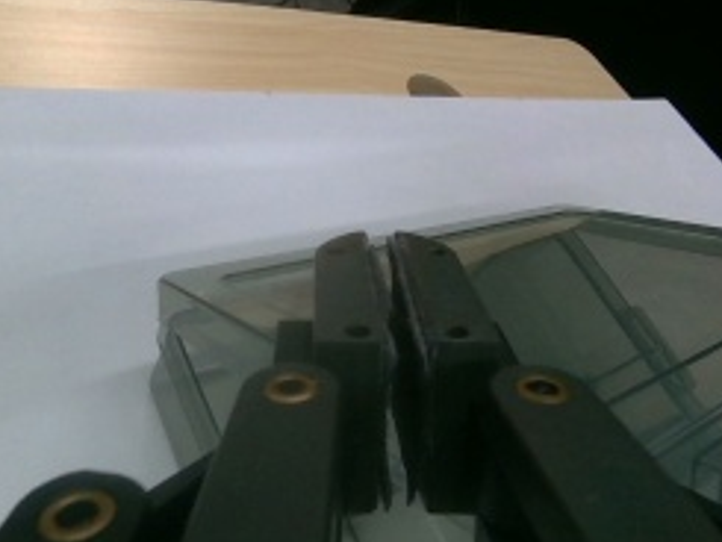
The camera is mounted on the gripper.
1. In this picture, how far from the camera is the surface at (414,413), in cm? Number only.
8.2
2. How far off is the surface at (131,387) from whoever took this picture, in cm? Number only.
20.2
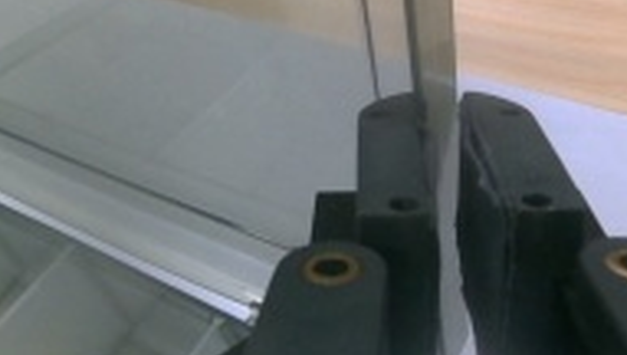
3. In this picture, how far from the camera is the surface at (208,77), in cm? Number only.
16.5
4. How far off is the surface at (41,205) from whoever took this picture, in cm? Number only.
21.4
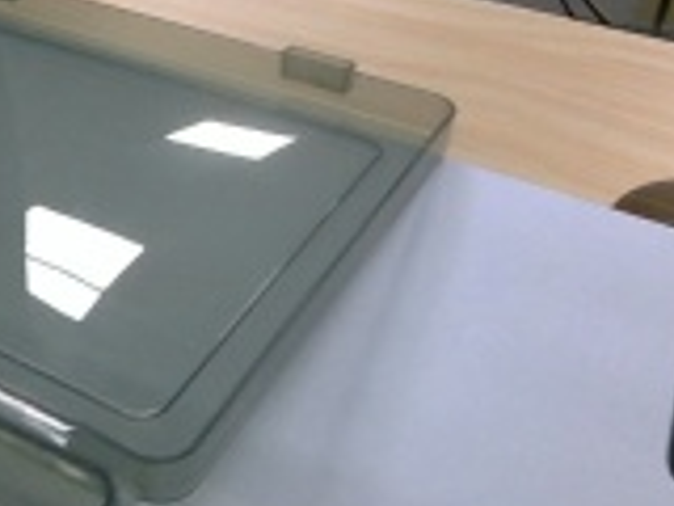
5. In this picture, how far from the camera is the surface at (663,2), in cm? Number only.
141.6
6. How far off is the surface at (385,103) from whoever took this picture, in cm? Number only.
24.1
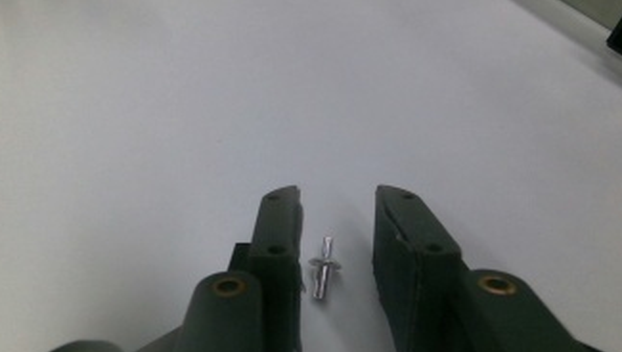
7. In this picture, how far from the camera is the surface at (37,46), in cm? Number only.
20.2
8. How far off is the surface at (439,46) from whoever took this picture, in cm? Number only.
17.0
